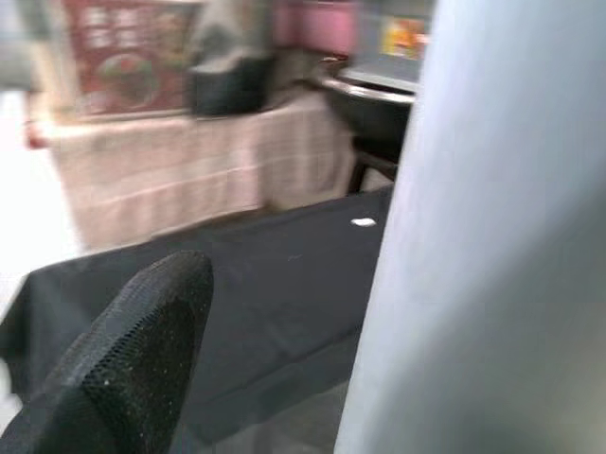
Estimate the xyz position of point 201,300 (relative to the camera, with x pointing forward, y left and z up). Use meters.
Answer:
(0.084, 0.022, -0.017)

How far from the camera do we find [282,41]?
840 millimetres

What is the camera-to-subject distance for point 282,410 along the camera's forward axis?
21.2 centimetres

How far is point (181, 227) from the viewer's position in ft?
2.517

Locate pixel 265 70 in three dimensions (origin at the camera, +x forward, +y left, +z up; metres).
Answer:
(0.769, 0.075, 0.307)

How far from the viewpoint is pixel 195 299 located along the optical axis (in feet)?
0.266

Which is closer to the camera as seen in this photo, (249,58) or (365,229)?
(365,229)

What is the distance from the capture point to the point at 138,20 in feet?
1.947

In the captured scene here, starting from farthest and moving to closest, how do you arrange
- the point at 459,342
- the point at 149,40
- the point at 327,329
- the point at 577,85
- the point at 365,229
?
the point at 149,40 > the point at 365,229 > the point at 327,329 > the point at 459,342 > the point at 577,85

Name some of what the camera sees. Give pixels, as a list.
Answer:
- leg (491, 227)

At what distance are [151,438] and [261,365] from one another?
0.585ft

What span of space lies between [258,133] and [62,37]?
1.150ft

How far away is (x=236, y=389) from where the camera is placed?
0.723ft

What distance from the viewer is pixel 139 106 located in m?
0.654

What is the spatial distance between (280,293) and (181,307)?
0.722ft

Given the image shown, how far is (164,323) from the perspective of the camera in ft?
0.227

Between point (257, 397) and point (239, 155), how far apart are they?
0.603m

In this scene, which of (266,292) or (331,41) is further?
(331,41)
